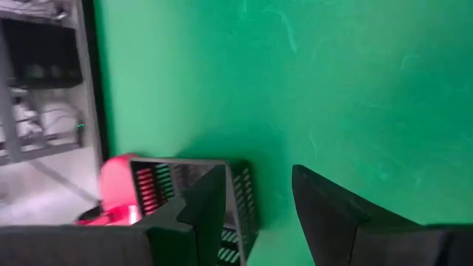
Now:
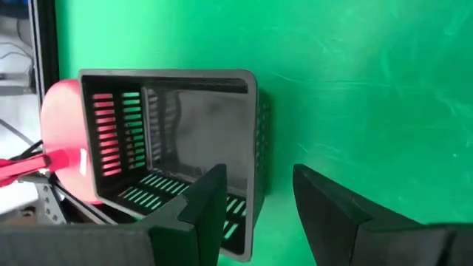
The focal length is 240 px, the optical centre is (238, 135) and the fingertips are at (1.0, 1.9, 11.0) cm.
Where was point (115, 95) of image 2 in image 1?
[152, 168]
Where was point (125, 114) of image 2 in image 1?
[159, 179]
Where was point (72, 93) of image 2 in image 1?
[122, 167]
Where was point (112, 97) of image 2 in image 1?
[150, 170]
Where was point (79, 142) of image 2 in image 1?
[129, 201]
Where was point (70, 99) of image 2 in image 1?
[121, 172]
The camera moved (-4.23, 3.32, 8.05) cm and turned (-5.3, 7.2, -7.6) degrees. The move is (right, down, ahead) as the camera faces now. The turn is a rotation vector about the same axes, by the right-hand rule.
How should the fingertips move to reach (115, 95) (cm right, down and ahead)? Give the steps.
Same point in image 1: (152, 168)
Lens distortion: small
Without the rotation = (152, 168) rotated by (5.3, -7.2, 7.6) degrees = (115, 133)
Shift in y = 133 - 95 = 38 px
Pixels from centre = 133 - 135 = -2 px
Depth = (focal length * move down - pixels from centre * move ahead) / shift = (240 * 3.32 - (-2) * 8.05) / 38 = (796.8 - (-16.1)) / 38 = 812.9 / 38 = 21.4 cm
Right of the camera = (x - centre x) * depth / focal length = (115 - 238) * 21.4 / 240 = -11.0 cm
Down from the camera = (y - centre y) * depth / focal length = (95 - 135) * 21.4 / 240 = -3.6 cm
Offset = (right, down, depth) - fingertips = (-11.0, -3.6, 21.4) - (1.0, 1.9, 11.0) = (-12.0, -5.5, 10.4) cm
Between the fingers? no
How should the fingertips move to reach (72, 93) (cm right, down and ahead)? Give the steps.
Same point in image 1: (122, 167)
Lens distortion: small
Without the rotation = (122, 167) rotated by (5.3, -7.2, 7.6) degrees = (81, 127)
Shift in y = 127 - 93 = 34 px
Pixels from centre = 127 - 135 = -8 px
Depth = (focal length * move down - pixels from centre * move ahead) / shift = (240 * 3.32 - (-8) * 8.05) / 34 = (796.8 - (-64.4)) / 34 = 861.2 / 34 = 25.3 cm
Right of the camera: about -17.7 cm
Down from the camera: about -4.5 cm
Offset = (right, down, depth) - fingertips = (-17.7, -4.5, 25.3) - (1.0, 1.9, 11.0) = (-18.7, -6.4, 14.3) cm
Between the fingers? no
